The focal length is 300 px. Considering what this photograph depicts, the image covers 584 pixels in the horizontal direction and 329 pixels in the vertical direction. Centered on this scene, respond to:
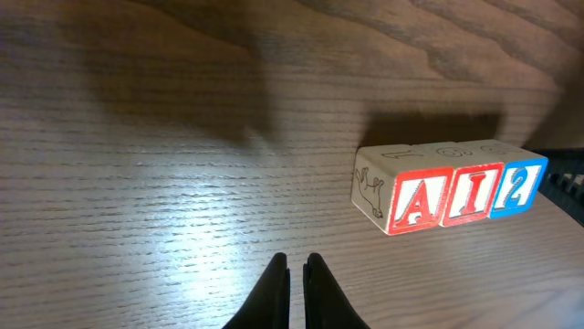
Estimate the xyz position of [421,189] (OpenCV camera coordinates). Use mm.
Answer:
(52, 10, 120)

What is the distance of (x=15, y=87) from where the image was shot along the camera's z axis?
0.287ft

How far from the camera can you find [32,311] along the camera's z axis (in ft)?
0.376

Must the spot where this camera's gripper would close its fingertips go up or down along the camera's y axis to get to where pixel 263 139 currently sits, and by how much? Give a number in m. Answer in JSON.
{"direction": "up", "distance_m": 0.044}

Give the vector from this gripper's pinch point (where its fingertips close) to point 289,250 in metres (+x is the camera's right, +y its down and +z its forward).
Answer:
(-0.001, 0.009, 0.052)

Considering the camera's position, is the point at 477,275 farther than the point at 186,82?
Yes

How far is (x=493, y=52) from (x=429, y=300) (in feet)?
0.539

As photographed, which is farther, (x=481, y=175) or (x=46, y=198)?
(x=481, y=175)

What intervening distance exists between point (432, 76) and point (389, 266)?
111 mm

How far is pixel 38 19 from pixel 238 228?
0.321 feet

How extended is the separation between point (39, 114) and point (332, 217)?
122mm

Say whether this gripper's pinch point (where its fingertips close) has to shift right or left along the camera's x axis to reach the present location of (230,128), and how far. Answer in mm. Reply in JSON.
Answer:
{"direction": "left", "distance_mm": 24}

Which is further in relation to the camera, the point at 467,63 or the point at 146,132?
the point at 467,63

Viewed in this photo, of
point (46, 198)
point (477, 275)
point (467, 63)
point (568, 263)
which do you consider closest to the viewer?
point (46, 198)

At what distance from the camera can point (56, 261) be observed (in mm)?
111

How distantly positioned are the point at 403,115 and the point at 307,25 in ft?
0.207

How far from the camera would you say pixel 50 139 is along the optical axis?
9.5cm

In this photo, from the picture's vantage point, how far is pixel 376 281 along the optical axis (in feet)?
0.593

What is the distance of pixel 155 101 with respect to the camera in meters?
0.102

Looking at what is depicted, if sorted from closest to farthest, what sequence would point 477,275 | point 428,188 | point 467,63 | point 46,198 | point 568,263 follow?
point 46,198, point 428,188, point 467,63, point 477,275, point 568,263

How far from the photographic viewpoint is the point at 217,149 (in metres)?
0.116

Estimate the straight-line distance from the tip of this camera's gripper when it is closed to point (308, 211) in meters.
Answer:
0.049

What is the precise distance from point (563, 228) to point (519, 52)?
0.172 m

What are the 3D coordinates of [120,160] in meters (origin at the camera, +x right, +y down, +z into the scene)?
(-0.062, -0.002, 0.105)

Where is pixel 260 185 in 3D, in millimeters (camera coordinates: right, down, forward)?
(-15, 9, 128)

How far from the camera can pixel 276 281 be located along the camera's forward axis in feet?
0.247

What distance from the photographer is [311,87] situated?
12.0 cm
